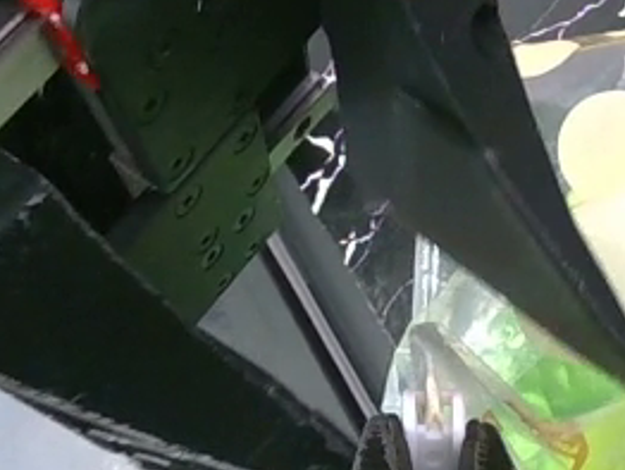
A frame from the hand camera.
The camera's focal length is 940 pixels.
The photo places the spot at [246, 466] at a depth of 14.1 centimetres.
In camera coordinates, the spot at [177, 77] has a depth of 13.8 centimetres.
The estimated depth of the spot at [3, 242] from the camera is 10.5 centimetres.
Of the spot at [390, 349] and the spot at [41, 351], the one sitting further away is the spot at [390, 349].
The spot at [3, 242] and the spot at [390, 349] are 34.5 centimetres apart.
Seen from the camera, the spot at [122, 63] lies at a depth of 12.6 centimetres.
Relative to the camera, the spot at [48, 404] sits at a depth of 12.1 centimetres.
Measured in 3D, the distance from the spot at [246, 466] to the spot at [177, 77] is 5.7 centimetres.
